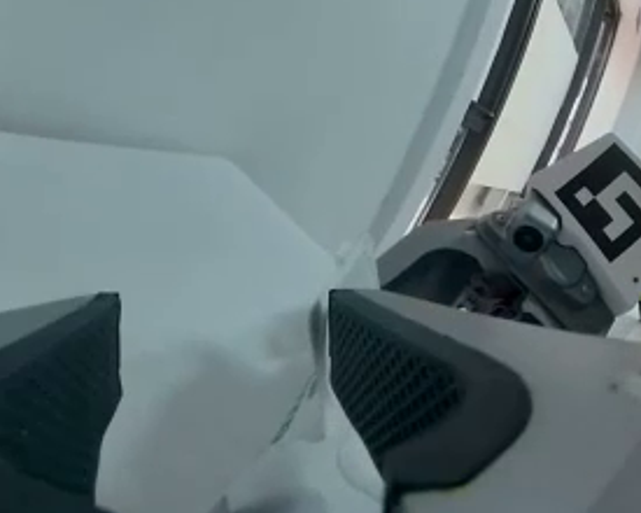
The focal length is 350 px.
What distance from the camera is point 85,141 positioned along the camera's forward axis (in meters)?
0.339

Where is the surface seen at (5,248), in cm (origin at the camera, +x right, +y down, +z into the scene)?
(-19.9, 1.2, 17.8)

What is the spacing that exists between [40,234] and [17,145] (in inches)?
5.62

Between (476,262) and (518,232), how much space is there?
3.2 cm

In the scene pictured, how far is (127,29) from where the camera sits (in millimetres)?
283

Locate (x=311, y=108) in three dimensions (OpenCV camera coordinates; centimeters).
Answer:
(-0.7, -22.9, 52.8)

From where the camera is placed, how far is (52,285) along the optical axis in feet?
0.606

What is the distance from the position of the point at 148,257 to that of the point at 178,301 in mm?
46

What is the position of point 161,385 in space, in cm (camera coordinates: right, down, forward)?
(-8.0, 7.4, 18.5)

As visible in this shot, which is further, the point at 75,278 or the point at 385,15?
the point at 385,15

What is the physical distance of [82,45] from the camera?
0.871 feet

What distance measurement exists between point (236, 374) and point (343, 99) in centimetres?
48.4

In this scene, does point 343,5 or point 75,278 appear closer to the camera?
point 75,278

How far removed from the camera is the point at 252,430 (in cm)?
19.5

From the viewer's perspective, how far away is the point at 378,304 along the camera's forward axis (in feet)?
0.317

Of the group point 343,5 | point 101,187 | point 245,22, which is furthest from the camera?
point 343,5

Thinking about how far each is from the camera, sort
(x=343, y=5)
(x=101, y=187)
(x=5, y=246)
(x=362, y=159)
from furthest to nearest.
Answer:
(x=362, y=159), (x=343, y=5), (x=101, y=187), (x=5, y=246)

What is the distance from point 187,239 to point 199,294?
65 millimetres

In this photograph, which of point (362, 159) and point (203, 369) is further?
point (362, 159)

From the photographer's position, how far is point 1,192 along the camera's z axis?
0.203 metres

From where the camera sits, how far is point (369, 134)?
66.2 cm

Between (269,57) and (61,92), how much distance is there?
278 millimetres

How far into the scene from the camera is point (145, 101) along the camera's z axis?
356 millimetres
